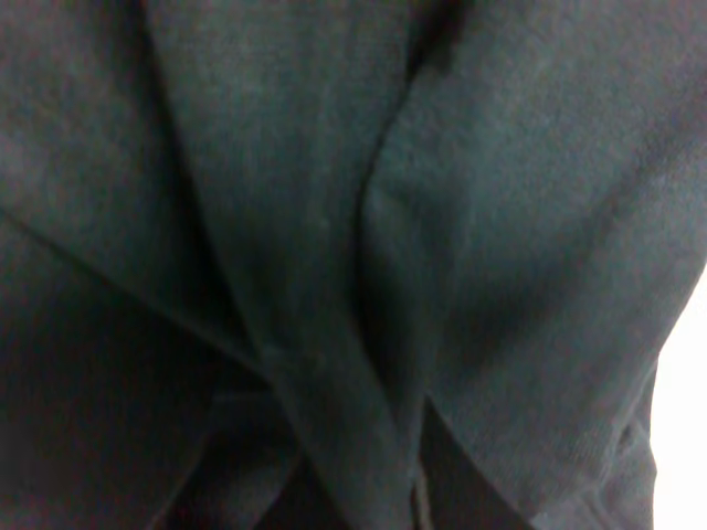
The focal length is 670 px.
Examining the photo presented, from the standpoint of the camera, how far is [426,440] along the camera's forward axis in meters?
0.098

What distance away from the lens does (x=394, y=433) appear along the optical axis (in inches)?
3.92

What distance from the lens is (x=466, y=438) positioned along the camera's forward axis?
14.4 cm

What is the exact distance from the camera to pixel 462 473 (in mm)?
90
